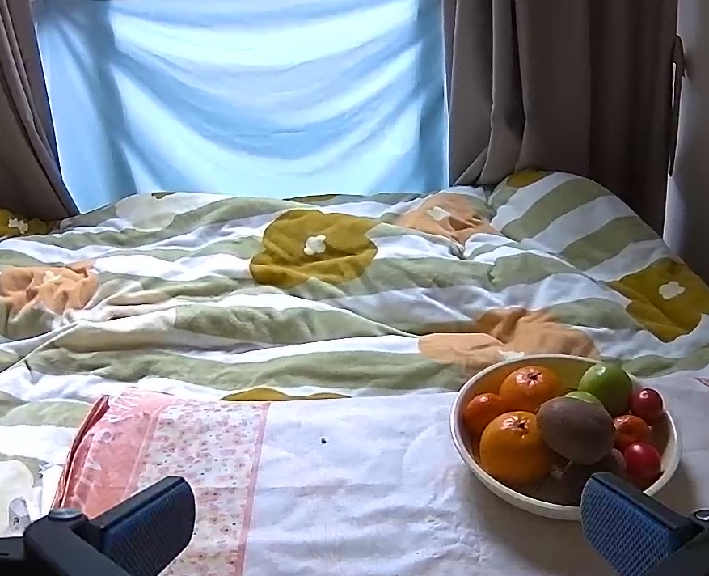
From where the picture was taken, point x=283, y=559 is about 41.5 centimeters away.
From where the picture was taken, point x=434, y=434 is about 52.5 centimeters away.
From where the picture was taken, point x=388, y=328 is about 101.2 centimeters away.
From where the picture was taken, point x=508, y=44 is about 129.7 centimeters away.
